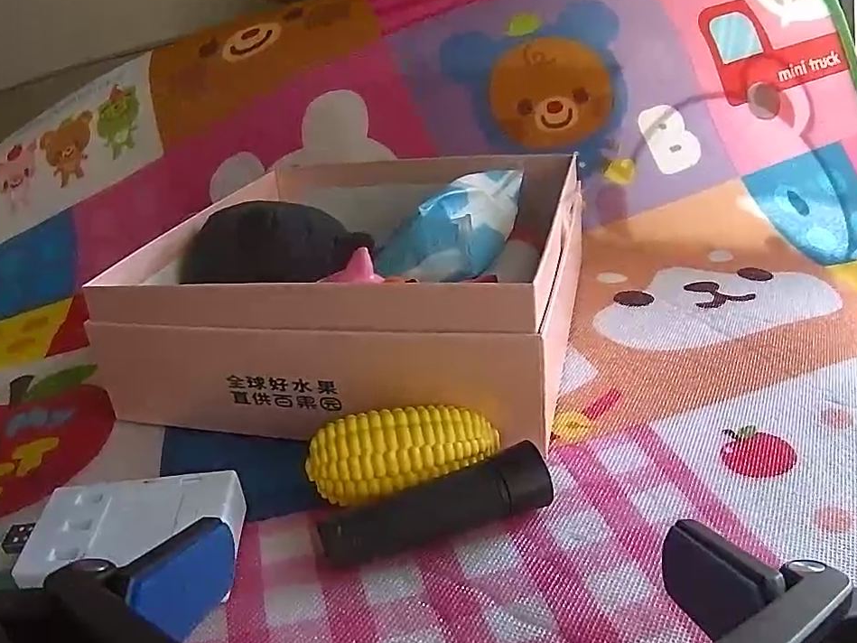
Numbering them 1 and 2 from the left in this photo, which gets number 1, the plush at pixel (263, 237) or the black cylinder at pixel (508, 482)?
The plush.
If you packed items into a bag while scanning the picture left to right, would the yellow toy corn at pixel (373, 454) go in after the black cylinder at pixel (508, 482)?
No.
Does dragging the box at pixel (257, 360) rightward take it away from the middle of the image?
No.
Placing a thin print of this photo face down on a lightbox and looking down through the paper, which side would the plush appear on: left or right?
Right.
Going from the bottom of the image toward the top, which do you get to later: the plush or the yellow toy corn?
The plush.
Suppose both were swapped for identical balls at the same spots. Which ball would appear larger, the black cylinder at pixel (508, 482) or the plush?
The black cylinder.
